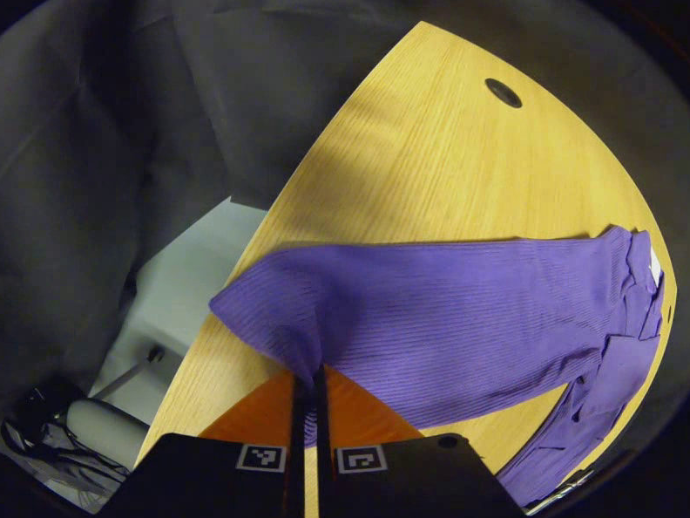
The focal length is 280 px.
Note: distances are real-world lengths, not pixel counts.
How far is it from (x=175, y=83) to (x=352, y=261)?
52.6cm

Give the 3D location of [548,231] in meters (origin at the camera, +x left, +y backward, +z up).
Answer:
(-0.218, -0.236, 0.032)

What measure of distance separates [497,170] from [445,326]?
0.176m

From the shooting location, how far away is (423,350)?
0.173m

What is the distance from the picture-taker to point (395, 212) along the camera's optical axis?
0.193 metres

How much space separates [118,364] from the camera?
62.8 cm

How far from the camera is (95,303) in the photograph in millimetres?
406

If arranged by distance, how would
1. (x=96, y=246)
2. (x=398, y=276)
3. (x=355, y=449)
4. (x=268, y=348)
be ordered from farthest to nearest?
(x=96, y=246), (x=398, y=276), (x=268, y=348), (x=355, y=449)

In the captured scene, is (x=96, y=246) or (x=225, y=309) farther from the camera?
(x=96, y=246)

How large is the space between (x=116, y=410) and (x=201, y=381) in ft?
1.488

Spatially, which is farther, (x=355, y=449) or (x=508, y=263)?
(x=508, y=263)

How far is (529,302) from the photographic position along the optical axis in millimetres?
202

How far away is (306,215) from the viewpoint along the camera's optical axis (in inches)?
6.96

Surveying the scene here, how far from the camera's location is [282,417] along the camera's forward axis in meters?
0.091

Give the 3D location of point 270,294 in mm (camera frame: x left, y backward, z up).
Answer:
(43, -157, -24)

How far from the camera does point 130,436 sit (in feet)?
0.964

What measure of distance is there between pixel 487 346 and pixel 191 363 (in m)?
0.210

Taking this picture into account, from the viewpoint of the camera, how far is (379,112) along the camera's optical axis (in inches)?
8.21

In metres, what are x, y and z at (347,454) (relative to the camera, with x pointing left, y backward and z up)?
(-0.003, -0.067, -0.069)

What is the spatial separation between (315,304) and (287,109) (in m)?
0.549

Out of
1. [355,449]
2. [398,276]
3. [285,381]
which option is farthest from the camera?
[398,276]

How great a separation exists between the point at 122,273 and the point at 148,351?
1.199 ft

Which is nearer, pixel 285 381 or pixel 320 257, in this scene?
pixel 285 381
